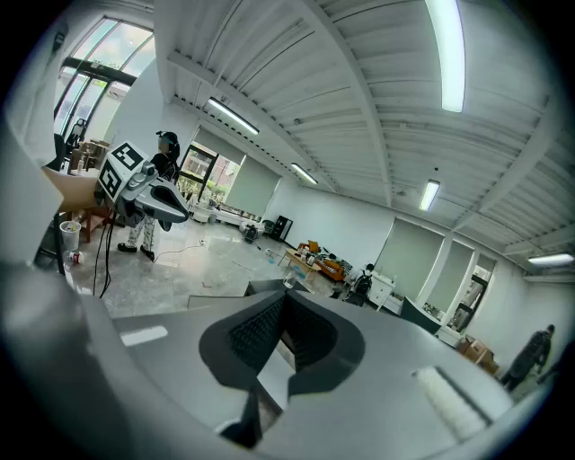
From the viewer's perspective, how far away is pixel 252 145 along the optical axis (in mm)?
4118

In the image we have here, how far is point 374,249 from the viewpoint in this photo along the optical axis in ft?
12.08

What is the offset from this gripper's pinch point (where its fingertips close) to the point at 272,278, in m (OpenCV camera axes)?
(-0.296, 1.024, 2.469)

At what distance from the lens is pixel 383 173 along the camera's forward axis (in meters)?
2.17

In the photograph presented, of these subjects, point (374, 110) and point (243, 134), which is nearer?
point (374, 110)

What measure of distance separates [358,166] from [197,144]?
455.1 cm

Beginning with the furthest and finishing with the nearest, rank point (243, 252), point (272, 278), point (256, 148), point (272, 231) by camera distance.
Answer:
point (272, 231), point (256, 148), point (243, 252), point (272, 278)

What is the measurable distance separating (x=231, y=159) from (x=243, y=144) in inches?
26.22

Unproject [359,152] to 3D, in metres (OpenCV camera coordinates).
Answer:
(1.376, -1.371, 2.250)

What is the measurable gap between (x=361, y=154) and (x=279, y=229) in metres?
4.09

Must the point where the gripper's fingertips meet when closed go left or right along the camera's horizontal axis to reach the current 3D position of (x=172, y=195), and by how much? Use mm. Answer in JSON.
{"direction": "left", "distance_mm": 233}

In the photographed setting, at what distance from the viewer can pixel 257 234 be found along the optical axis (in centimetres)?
467.1

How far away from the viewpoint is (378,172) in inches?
99.09

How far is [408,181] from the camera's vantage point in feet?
7.10

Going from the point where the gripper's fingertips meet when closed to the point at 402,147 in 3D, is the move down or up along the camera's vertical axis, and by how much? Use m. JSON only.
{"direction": "up", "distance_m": 1.203}

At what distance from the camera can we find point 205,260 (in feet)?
6.82

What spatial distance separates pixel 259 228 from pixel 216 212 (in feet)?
5.14

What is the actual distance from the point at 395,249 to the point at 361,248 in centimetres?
102.6

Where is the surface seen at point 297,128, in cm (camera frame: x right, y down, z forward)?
(20.0, -192.4, 242.2)

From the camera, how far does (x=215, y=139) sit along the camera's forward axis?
140.91 inches

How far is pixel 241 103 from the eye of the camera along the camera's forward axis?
6.309ft

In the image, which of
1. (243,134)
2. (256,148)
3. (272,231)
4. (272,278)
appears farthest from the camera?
(272,231)

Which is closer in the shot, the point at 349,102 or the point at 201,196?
the point at 349,102

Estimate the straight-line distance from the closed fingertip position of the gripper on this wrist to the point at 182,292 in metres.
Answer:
1.82

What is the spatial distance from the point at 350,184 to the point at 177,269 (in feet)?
15.05

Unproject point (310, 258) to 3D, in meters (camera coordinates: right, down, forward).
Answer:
(0.485, 0.746, 2.860)

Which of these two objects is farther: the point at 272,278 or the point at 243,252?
the point at 243,252
